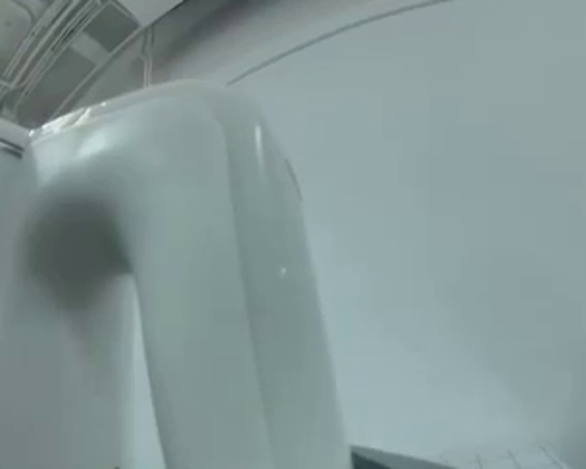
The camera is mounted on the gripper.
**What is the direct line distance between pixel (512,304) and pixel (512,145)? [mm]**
Straight line: 406 mm.

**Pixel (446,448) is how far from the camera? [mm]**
Its depth is about 470 mm.

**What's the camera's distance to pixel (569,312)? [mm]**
Pixel (569,312) sits about 460 mm away.

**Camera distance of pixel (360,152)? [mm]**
808 mm.

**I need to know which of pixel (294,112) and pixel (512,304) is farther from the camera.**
The farther one is pixel (294,112).

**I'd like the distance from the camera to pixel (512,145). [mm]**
The depth is 638 mm.

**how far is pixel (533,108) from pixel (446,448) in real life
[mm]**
About 891 mm, straight-line.

